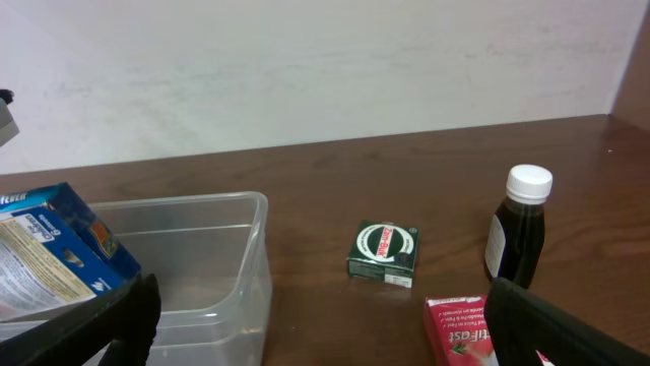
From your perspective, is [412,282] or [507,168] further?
[507,168]

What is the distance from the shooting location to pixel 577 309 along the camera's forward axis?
10.61 inches

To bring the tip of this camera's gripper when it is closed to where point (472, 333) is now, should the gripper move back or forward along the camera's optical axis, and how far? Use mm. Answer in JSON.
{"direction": "forward", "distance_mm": 130}

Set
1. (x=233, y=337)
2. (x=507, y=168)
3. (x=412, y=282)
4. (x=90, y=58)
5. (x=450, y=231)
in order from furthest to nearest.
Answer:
1. (x=90, y=58)
2. (x=507, y=168)
3. (x=450, y=231)
4. (x=412, y=282)
5. (x=233, y=337)

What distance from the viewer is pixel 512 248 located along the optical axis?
0.878 feet

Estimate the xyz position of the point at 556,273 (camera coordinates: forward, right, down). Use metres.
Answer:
(0.302, 0.217, 0.085)

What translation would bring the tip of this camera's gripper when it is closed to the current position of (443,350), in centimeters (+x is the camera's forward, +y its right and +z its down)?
(12.5, 8.2, 7.8)

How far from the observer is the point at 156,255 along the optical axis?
32.3 centimetres

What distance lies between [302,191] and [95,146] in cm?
41.4

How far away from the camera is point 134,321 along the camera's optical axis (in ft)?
0.27

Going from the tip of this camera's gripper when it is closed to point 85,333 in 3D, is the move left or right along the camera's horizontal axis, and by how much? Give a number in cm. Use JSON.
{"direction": "left", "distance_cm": 4.8}

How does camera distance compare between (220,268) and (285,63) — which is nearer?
(220,268)

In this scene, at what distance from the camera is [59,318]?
0.216 ft

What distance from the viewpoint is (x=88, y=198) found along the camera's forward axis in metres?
0.51

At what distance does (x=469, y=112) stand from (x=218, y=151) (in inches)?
18.34

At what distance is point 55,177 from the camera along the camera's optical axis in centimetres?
58.9

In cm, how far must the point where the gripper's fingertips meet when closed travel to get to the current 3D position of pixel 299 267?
25.3

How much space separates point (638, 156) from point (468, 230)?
32.2 cm

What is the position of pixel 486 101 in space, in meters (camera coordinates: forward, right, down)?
(0.587, 0.295, -0.144)

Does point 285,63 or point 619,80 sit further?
point 619,80

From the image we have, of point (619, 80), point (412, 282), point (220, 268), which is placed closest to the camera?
point (412, 282)

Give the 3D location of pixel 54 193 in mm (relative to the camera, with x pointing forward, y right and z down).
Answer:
(224, -184, 8)

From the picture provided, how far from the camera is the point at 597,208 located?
37.7 centimetres

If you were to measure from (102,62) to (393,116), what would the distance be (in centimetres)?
49.3

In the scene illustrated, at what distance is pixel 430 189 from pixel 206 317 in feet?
1.11

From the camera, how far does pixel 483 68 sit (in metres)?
0.56

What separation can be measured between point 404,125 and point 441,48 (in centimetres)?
14.0
